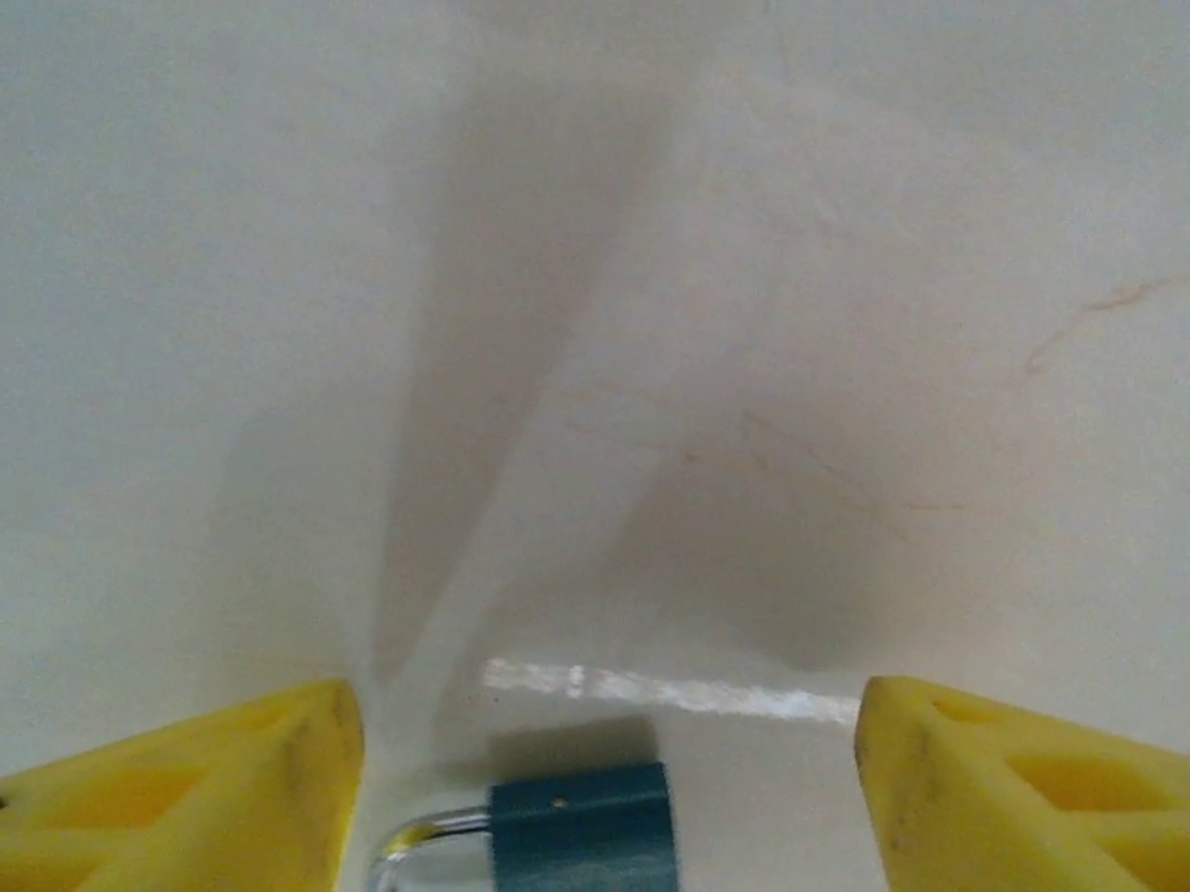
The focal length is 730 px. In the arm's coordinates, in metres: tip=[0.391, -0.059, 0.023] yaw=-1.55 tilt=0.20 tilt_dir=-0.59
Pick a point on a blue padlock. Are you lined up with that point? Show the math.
Blue padlock: at (581, 837)
Spot straight below the gripper: (604, 698)
Offset right in the picture ≈ -0.004 m
Offset up in the picture ≈ -0.014 m
Picture right, in the arm's axes = (cos(yaw), sin(yaw)) = (cos(-1.55), sin(-1.55)) = (0.021, -1.000)
Picture up, in the arm's axes = (-sin(yaw), cos(yaw)) = (1.000, 0.021)
Move = offset right × picture right + offset up × picture up = -0.004 × (0.021, -1.000) + (-0.014) × (1.000, 0.021) = (-0.014, 0.004) m
New position = tip + move = (0.391, -0.059) + (-0.014, 0.004) = (0.377, -0.055) m
Length of the move = √((-0.014)² + 0.004²) = 0.015 m
Lined up (within 0.02 m)? 0.015 < 0.02, so yes
